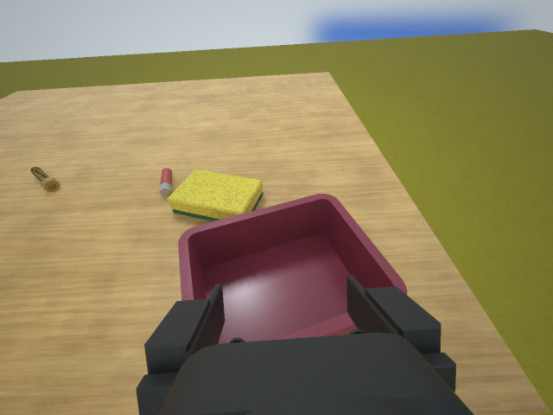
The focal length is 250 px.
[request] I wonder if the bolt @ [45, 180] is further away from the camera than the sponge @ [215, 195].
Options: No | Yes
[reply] Yes
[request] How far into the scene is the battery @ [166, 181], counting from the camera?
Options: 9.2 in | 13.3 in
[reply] 13.3 in
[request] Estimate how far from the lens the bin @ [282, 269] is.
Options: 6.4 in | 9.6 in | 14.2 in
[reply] 9.6 in
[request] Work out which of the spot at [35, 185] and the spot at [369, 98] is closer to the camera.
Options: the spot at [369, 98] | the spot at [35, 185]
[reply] the spot at [35, 185]
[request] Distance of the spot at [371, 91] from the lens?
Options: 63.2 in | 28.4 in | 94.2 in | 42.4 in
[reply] 94.2 in
